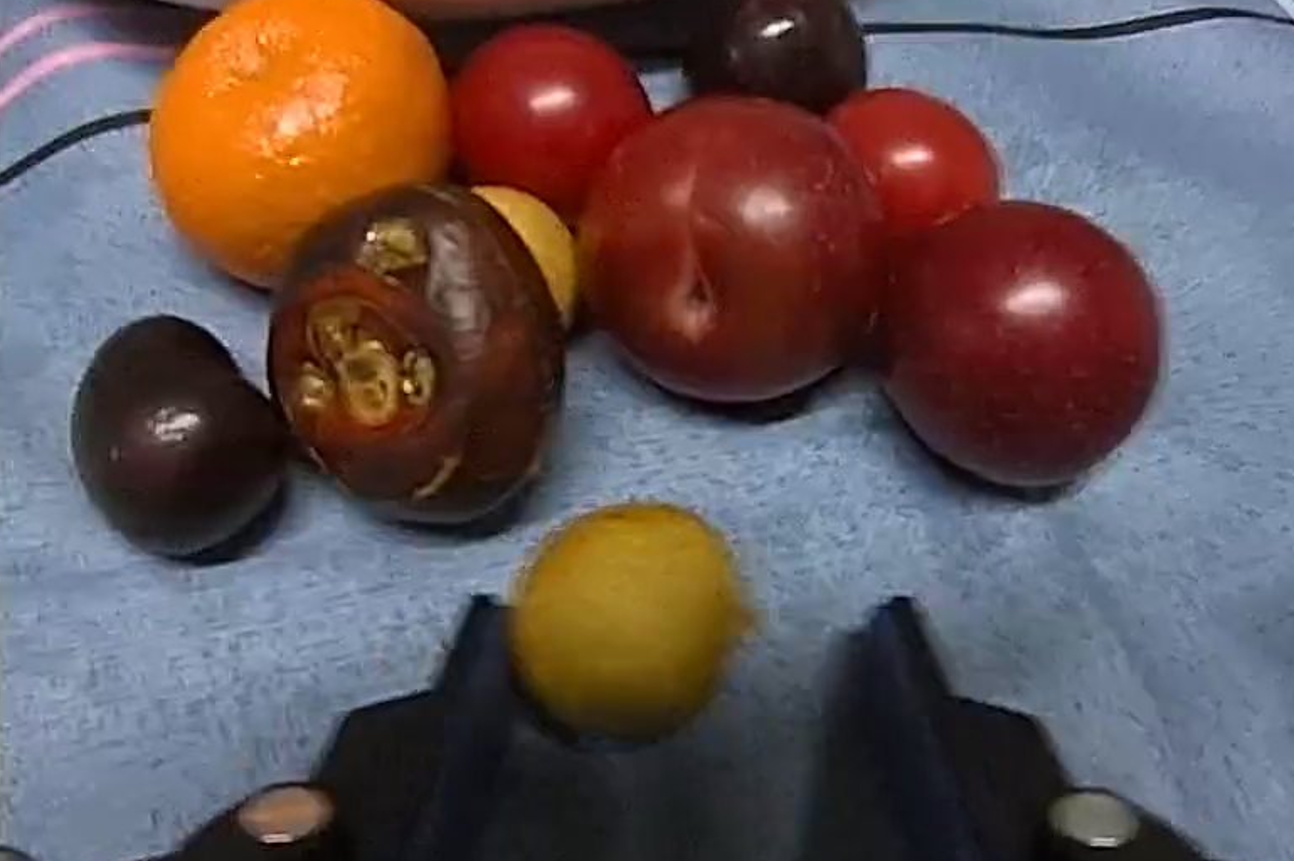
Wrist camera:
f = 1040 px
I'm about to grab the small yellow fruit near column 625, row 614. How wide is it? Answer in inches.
1.0 inches.
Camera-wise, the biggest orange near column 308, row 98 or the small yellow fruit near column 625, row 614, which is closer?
The small yellow fruit.
